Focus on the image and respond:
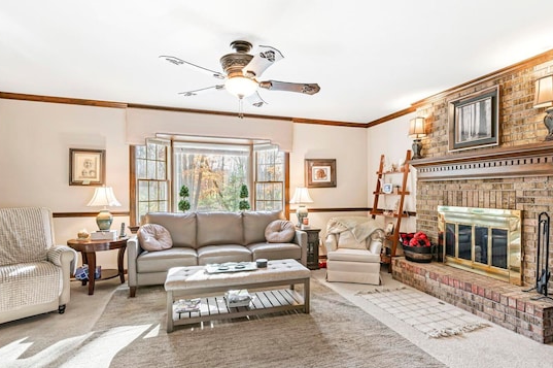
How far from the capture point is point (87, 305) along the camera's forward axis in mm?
3482

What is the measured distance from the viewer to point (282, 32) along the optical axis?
2568 millimetres

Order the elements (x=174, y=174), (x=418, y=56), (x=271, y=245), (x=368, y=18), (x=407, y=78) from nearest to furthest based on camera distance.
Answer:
1. (x=368, y=18)
2. (x=418, y=56)
3. (x=407, y=78)
4. (x=271, y=245)
5. (x=174, y=174)

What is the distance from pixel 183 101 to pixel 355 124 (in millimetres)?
3042

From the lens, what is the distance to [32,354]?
246cm

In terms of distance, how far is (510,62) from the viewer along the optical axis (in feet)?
10.3

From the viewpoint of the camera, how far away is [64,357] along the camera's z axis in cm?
241

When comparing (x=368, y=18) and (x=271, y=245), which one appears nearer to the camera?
(x=368, y=18)

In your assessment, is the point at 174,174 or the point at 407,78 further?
the point at 174,174

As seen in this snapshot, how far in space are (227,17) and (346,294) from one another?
3127 millimetres

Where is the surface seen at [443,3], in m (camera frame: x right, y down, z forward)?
(1.13, -1.22, 2.17)

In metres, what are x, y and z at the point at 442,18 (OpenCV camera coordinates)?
(1.22, -1.22, 2.35)

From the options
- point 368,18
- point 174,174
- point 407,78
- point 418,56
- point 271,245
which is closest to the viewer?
point 368,18

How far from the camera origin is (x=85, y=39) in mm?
2726

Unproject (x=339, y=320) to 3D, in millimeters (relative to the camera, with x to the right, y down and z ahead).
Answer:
(598, 1290, 3019)

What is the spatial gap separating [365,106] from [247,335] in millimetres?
3576

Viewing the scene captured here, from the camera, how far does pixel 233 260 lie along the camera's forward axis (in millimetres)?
4141

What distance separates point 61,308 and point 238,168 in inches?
130

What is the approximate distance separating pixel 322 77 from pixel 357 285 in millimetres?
2610

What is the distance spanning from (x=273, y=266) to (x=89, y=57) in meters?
2.73

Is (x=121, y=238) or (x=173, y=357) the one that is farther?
(x=121, y=238)

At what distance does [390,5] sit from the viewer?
7.23 ft

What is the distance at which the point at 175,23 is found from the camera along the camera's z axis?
8.03 ft
